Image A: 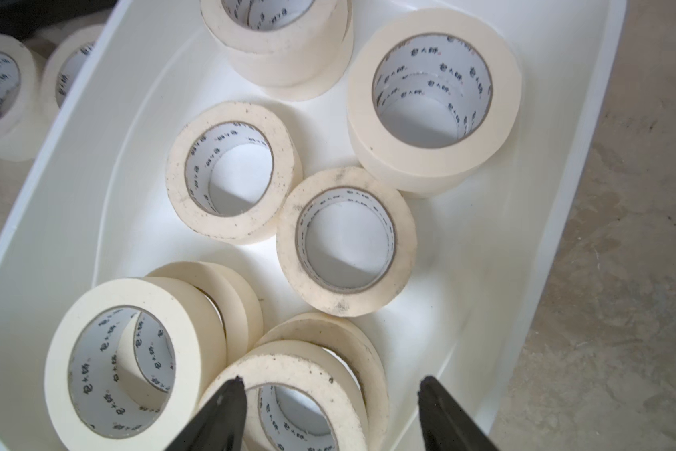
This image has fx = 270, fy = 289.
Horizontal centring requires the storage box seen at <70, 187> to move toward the right.
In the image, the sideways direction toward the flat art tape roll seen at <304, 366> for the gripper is left.
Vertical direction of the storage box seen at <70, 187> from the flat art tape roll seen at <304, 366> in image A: up
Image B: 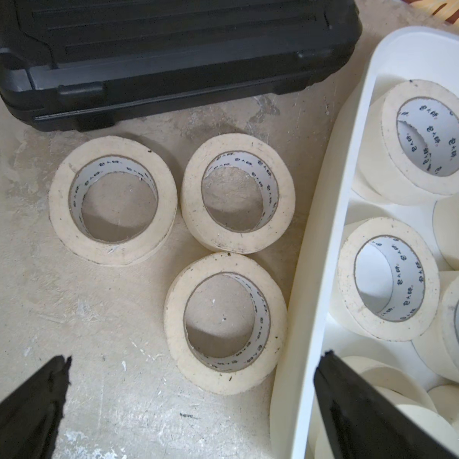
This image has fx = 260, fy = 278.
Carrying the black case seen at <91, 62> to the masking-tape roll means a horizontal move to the right in the frame.
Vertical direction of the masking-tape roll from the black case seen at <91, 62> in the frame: down
